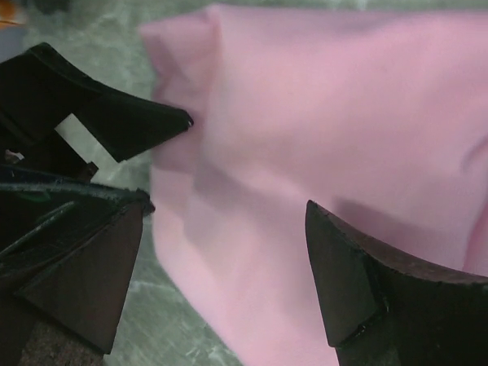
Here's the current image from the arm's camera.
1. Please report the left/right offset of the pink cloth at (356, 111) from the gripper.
Right by 5.9 cm.
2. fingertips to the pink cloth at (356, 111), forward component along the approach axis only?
2.9 cm.
